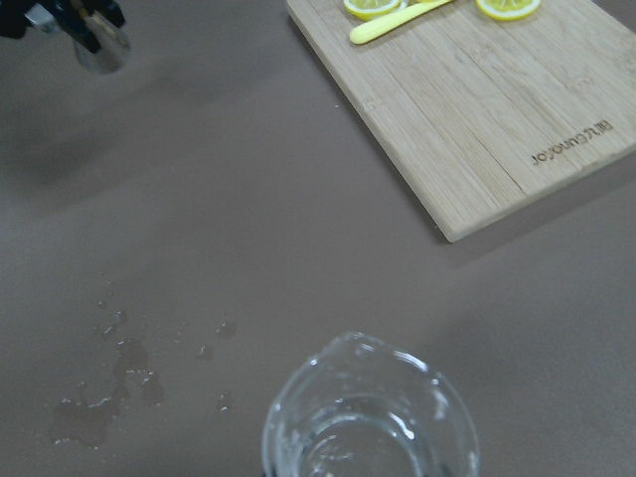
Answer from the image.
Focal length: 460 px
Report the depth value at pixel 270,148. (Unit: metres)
0.427 m.
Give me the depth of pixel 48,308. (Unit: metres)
0.385 m.
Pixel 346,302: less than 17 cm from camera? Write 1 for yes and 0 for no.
0
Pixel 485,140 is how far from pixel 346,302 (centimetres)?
17.3 cm.
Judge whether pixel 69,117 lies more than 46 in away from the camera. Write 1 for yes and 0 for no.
0
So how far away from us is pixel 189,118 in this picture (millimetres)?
462 mm.
